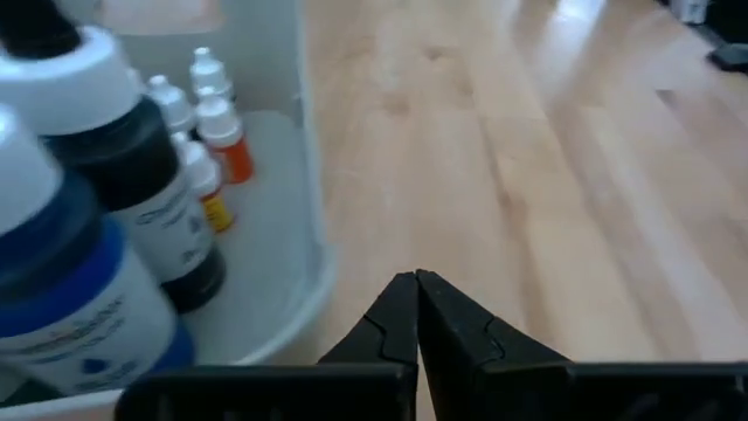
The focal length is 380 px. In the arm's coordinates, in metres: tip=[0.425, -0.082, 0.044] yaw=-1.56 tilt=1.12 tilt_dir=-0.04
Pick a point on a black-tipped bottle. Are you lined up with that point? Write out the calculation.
Black-tipped bottle: at (68, 87)
Going straight down, the gripper lands at: (392, 353)
Offset right in the picture ~ -0.086 m
Offset up in the picture ~ 0.019 m
Picture right, in the arm's axes = (cos(yaw), sin(yaw)) = (cos(-1.56), sin(-1.56)) = (0.011, -1.000)
Picture up, in the arm's axes = (-sin(yaw), cos(yaw)) = (1.000, 0.011)
Move = offset right * picture right + offset up * picture up = -0.086 * (0.011, -1.000) + 0.019 * (1.000, 0.011) = (0.018, 0.086) m
New position = tip + move = (0.425, -0.082) + (0.018, 0.086) = (0.443, 0.004) m
Distance to move = sqrt(0.018**2 + 0.086**2) = 0.088 m
Lined up (within 0.02 m)? 0.088 >= 0.02, so no
